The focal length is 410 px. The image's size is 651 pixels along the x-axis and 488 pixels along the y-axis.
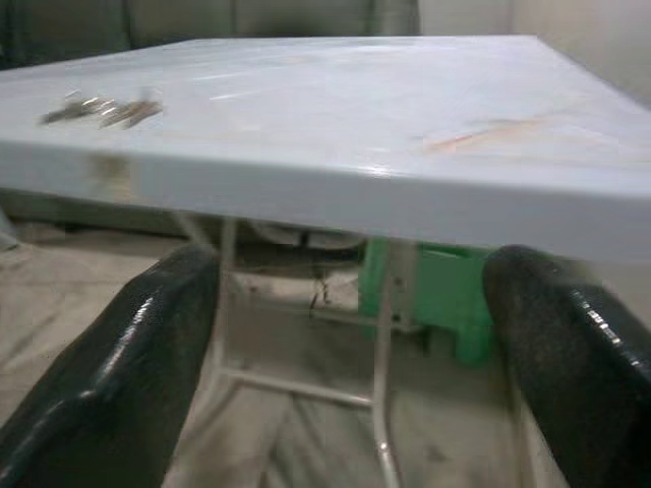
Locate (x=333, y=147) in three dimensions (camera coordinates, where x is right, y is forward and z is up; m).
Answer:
(0.005, 0.245, 0.055)

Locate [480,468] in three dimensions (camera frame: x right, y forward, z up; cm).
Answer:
(30.7, 79.7, -44.9)

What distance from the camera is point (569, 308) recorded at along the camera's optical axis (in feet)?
0.229

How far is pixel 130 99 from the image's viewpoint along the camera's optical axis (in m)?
0.377

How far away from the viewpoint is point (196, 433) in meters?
0.877

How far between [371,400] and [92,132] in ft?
2.243

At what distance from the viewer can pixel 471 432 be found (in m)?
0.852

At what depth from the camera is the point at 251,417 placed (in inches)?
35.62

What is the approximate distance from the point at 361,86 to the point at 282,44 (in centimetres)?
44.9

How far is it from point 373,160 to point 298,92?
0.651 feet

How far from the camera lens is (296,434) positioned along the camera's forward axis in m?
0.869

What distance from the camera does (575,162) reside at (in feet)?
0.685

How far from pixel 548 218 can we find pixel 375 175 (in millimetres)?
91

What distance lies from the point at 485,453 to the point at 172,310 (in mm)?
928

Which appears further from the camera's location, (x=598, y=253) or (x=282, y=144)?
(x=282, y=144)

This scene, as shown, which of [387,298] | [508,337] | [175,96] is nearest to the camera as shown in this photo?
[508,337]

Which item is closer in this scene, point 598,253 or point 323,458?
point 598,253

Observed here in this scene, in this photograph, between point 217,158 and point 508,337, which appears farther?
point 217,158

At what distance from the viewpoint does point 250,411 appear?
91.6 centimetres

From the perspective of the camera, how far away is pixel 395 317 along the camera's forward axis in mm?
775

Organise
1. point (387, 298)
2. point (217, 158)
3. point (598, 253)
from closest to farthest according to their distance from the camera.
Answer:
point (598, 253) → point (217, 158) → point (387, 298)

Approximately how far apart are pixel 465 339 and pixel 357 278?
44.0 centimetres

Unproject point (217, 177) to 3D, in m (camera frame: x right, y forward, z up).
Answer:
(-0.068, 0.255, 0.039)
